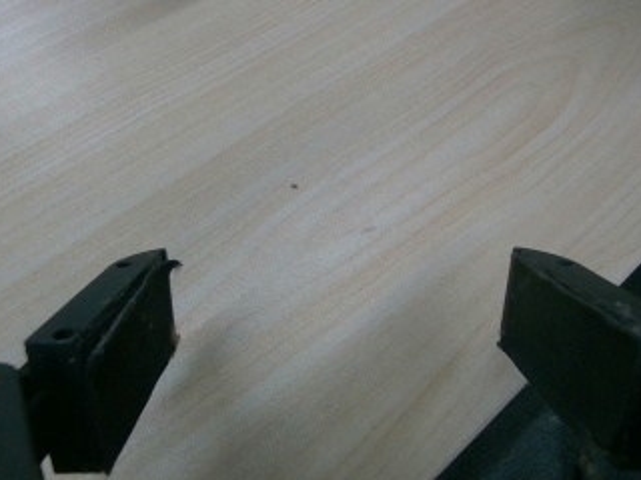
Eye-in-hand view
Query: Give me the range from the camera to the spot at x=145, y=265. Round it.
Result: about 8 centimeters
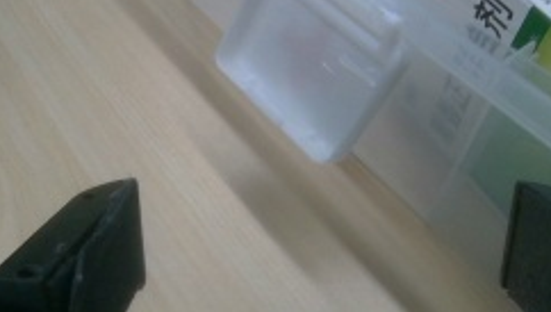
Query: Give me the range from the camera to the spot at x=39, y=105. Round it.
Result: about 26 centimeters
